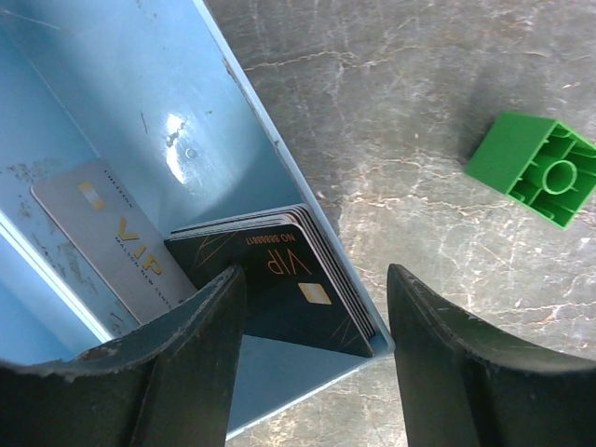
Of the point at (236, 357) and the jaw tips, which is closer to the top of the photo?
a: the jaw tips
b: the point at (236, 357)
a
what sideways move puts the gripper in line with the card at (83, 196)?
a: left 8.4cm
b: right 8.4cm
a
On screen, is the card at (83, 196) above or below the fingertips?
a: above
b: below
a
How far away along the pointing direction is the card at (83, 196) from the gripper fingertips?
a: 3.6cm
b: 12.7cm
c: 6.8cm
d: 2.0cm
d
